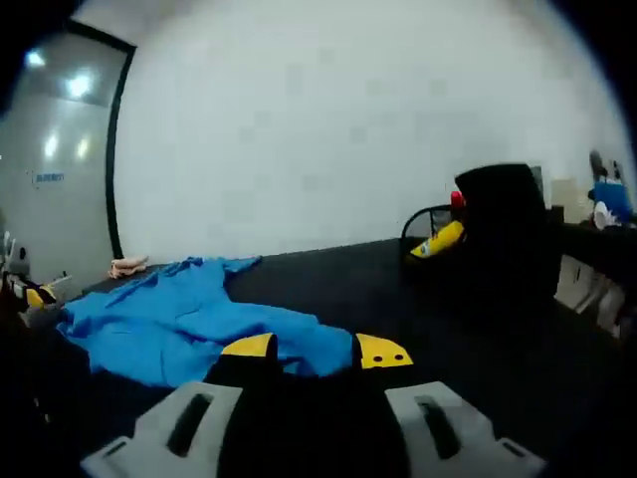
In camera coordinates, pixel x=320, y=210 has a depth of 61.0 cm.
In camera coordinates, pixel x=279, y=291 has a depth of 32.4 cm.
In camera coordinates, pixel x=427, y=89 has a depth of 48.9 cm.
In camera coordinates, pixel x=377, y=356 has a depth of 8.0 cm.
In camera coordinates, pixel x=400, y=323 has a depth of 18.3 cm.
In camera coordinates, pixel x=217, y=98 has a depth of 58.0 cm.
